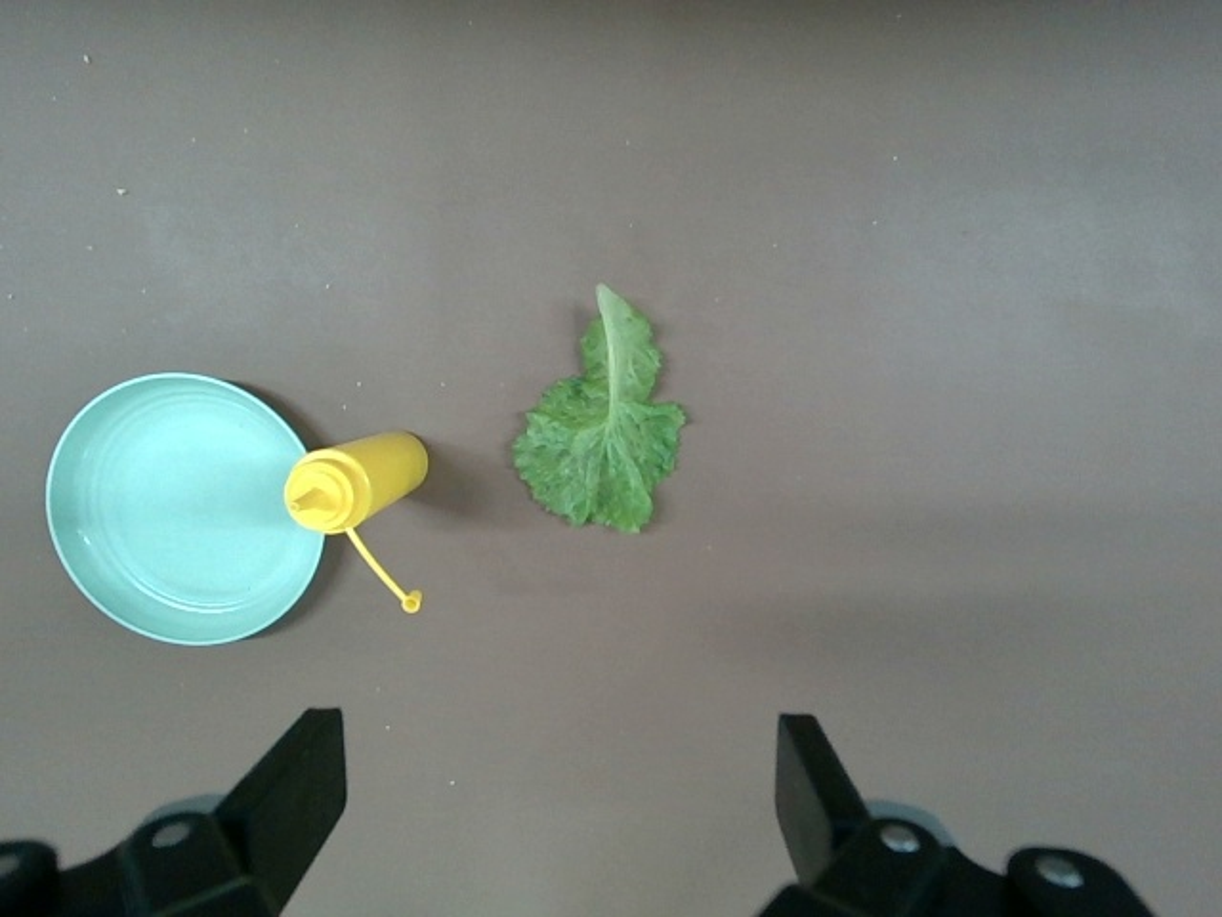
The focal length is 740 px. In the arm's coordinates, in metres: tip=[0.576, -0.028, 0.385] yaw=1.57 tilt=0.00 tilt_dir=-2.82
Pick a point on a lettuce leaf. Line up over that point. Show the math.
Lettuce leaf: pixel (596, 447)
Where the gripper would land: (596, 486)
Error right in the picture: about 0.001 m
Error up in the picture: about 0.029 m
Picture right, in the arm's axes = (cos(yaw), sin(yaw)) = (cos(1.57), sin(1.57)) = (0.001, 1.000)
Picture up, in the arm's axes = (-sin(yaw), cos(yaw)) = (-1.000, 0.001)
Move = error right * picture right + error up * picture up = 0.001 * (0.001, 1.000) + 0.029 * (-1.000, 0.001) = (-0.029, 0.001) m
Goal = tip + move = (0.576, -0.028) + (-0.029, 0.001) = (0.547, -0.027) m
Distance to move = sqrt((-0.029)^2 + 0.001^2) = 0.029 m
Lined up already (within 0.02 m)? 0.029 >= 0.02, so no
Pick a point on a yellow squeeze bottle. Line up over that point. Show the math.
Yellow squeeze bottle: pixel (337, 486)
Where the gripper would land: (596, 486)
Error right in the picture: about -0.135 m
Error up in the picture: about 0.022 m
Picture right, in the arm's axes = (cos(yaw), sin(yaw)) = (cos(1.57), sin(1.57)) = (0.001, 1.000)
Picture up, in the arm's axes = (-sin(yaw), cos(yaw)) = (-1.000, 0.001)
Move = error right * picture right + error up * picture up = -0.135 * (0.001, 1.000) + 0.022 * (-1.000, 0.001) = (-0.022, -0.135) m
Goal = tip + move = (0.576, -0.028) + (-0.022, -0.135) = (0.554, -0.163) m
Distance to move = sqrt((-0.022)^2 + (-0.135)^2) = 0.137 m
Lined up already (within 0.02 m)? 0.137 >= 0.02, so no
